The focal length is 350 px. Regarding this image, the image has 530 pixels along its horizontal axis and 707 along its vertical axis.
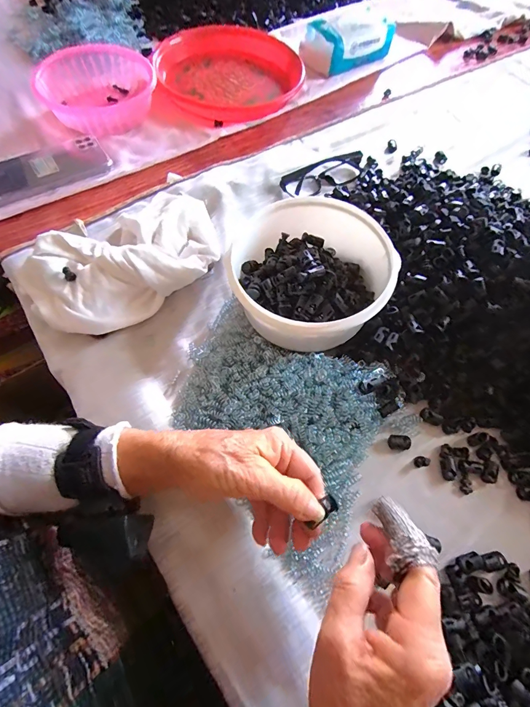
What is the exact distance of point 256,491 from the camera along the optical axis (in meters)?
0.23

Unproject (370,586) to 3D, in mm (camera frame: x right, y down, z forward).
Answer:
(64, 141, 209)

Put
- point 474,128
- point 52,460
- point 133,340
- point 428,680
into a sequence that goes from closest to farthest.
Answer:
1. point 428,680
2. point 52,460
3. point 133,340
4. point 474,128

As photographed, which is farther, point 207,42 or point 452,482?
point 207,42

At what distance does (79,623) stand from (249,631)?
5.23 inches

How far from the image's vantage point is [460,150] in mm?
569

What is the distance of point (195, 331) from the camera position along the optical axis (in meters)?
0.40

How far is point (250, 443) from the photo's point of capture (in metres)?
0.25

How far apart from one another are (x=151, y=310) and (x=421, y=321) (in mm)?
294

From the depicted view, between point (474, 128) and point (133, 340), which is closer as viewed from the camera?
point (133, 340)

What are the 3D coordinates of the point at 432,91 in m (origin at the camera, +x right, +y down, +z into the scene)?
(0.319, -0.500, 0.660)

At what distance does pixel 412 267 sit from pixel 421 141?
337mm

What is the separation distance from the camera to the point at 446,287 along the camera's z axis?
35.0 centimetres

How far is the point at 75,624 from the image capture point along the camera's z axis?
10.47 inches

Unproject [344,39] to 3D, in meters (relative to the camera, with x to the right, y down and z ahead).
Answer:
(0.142, -0.564, 0.621)

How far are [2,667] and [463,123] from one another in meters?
0.87

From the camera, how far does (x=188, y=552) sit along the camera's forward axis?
29.3 cm

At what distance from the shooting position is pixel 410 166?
535 mm

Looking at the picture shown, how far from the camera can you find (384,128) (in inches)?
23.36

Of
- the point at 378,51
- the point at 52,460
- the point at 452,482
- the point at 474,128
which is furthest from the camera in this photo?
the point at 378,51

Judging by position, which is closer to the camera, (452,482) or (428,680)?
(428,680)

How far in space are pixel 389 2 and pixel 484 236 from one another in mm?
864

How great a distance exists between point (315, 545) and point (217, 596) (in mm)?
91
